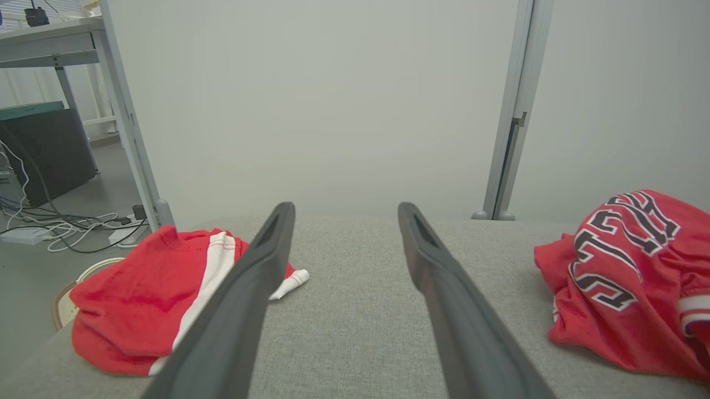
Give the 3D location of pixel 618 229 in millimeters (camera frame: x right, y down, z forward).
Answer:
(218, 30, 215)

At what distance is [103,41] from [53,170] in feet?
3.777

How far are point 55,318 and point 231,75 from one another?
700 mm

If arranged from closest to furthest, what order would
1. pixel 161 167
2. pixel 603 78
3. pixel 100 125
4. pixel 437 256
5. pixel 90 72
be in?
pixel 437 256 → pixel 603 78 → pixel 161 167 → pixel 90 72 → pixel 100 125

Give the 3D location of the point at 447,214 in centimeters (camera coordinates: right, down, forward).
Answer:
(25.8, 6.1, 74.9)

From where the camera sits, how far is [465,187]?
0.716 m

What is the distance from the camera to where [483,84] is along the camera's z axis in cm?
61.5

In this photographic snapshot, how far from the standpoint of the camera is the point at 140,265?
264mm

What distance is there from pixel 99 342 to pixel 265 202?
59.9 centimetres

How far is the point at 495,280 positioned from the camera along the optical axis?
30.1cm

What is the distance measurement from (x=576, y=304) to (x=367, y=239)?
244mm

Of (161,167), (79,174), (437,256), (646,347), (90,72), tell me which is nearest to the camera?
(437,256)

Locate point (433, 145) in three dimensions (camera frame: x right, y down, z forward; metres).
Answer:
(0.201, -0.120, 0.682)

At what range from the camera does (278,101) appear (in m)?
0.684

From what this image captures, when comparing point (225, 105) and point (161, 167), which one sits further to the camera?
point (161, 167)

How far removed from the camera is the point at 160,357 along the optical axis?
0.213m

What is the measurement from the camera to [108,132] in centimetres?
261.9

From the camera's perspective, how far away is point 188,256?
0.992ft

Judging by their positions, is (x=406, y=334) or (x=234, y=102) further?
(x=234, y=102)

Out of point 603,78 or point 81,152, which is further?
point 81,152

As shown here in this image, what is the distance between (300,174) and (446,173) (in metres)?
0.395

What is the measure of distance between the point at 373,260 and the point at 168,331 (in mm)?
221

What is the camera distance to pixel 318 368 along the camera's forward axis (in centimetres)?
21.7
